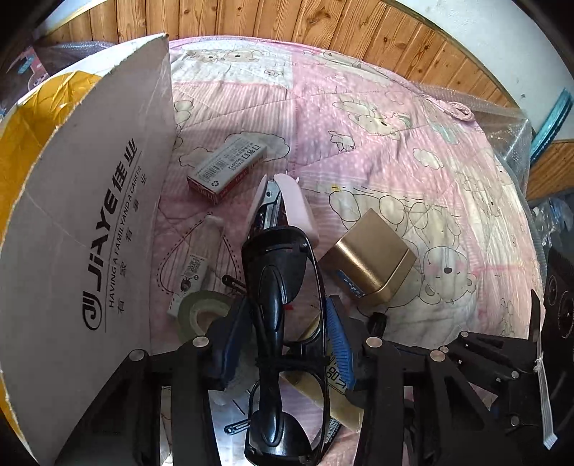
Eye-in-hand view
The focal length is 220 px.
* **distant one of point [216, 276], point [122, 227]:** Point [216, 276]
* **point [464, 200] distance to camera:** 26.1 cm
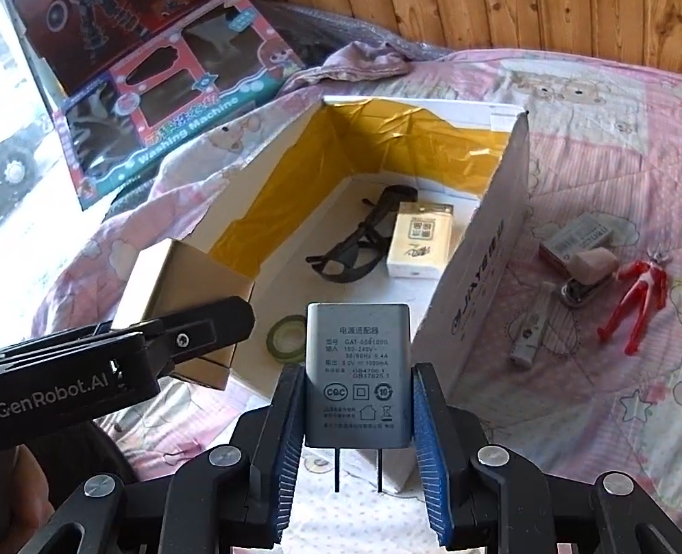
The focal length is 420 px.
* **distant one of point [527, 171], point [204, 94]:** Point [204, 94]
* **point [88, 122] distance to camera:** 69.5 cm
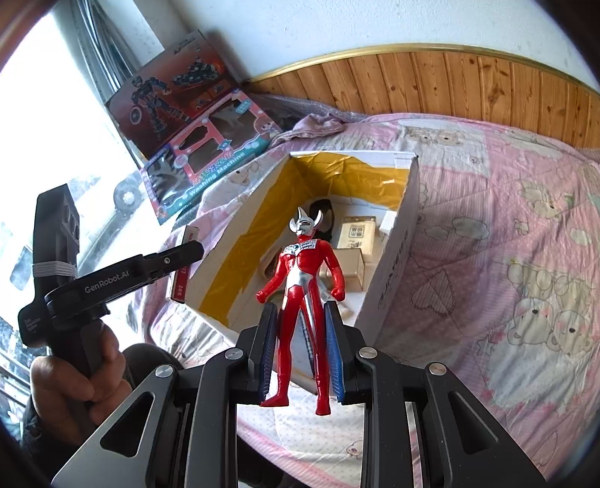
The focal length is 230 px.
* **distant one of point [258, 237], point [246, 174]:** Point [246, 174]
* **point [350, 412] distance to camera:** 21.8 cm
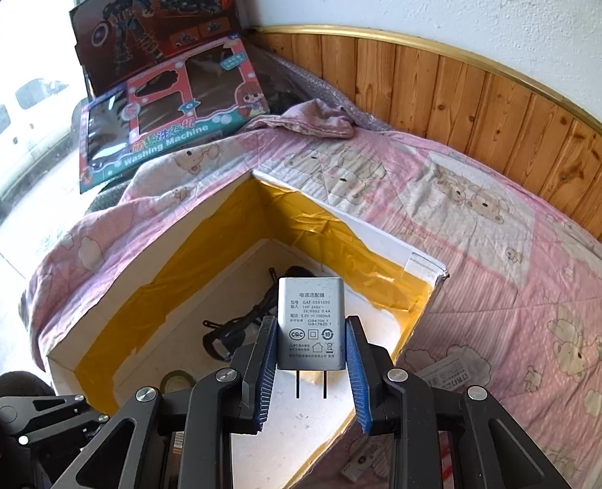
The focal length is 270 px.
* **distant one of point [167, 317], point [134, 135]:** Point [134, 135]
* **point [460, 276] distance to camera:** 31.7 cm
